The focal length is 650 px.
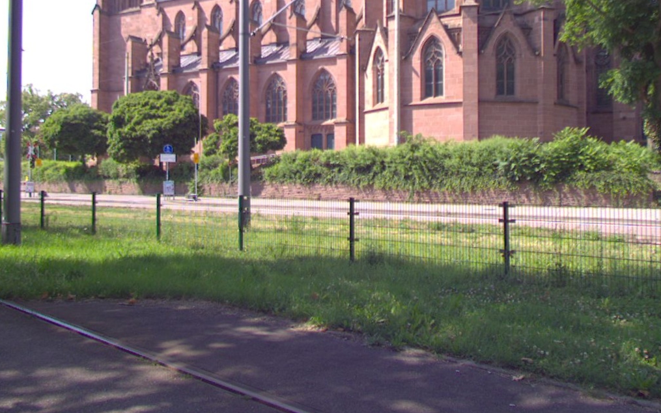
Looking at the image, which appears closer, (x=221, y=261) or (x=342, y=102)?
(x=221, y=261)

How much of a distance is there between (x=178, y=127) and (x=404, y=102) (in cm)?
1707

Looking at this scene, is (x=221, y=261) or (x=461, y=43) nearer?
(x=221, y=261)

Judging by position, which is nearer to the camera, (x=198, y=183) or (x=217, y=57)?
(x=198, y=183)

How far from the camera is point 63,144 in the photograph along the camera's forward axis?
5474 cm

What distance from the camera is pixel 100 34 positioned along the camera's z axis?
7545cm

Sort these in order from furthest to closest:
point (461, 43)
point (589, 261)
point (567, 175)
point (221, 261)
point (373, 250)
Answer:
point (461, 43) → point (567, 175) → point (373, 250) → point (589, 261) → point (221, 261)

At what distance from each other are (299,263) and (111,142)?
42927mm

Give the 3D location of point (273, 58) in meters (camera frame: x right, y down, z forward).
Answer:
(-5.48, -13.75, 60.92)

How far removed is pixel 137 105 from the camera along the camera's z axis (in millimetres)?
49875

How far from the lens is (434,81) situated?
41.0m

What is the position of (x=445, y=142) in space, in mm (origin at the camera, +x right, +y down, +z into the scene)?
(7189, -3893, 40587)

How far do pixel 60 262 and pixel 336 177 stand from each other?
1130 inches

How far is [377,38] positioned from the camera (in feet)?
144

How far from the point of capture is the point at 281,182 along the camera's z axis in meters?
41.2

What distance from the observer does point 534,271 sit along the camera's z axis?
34.8ft

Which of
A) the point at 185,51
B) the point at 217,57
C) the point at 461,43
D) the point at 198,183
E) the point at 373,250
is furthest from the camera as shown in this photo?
the point at 185,51

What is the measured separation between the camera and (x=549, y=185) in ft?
98.9

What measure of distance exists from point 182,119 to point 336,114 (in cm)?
1466

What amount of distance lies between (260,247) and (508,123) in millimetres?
29958

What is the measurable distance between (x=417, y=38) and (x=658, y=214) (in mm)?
19850

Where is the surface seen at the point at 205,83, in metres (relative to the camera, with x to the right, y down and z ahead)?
(-12.03, -11.47, 61.43)

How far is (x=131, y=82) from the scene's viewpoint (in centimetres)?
6627
